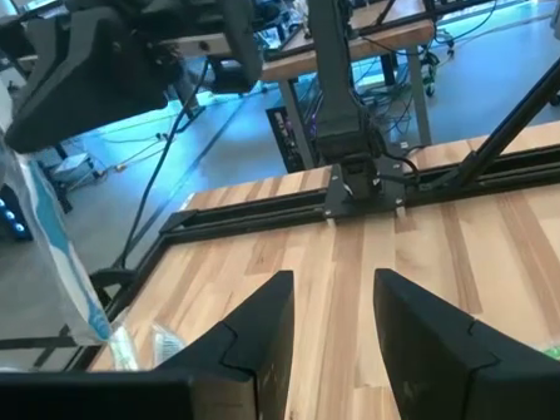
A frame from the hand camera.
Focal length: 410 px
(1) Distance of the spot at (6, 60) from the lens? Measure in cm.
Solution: approx. 27.2 cm
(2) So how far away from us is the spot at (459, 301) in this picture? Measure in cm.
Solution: approx. 42.6 cm
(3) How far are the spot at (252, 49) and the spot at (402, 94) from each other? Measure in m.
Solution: approx. 2.951 m
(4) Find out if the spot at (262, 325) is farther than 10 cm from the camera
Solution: no
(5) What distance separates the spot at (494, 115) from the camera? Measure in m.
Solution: approx. 2.456 m
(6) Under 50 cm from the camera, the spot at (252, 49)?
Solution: yes
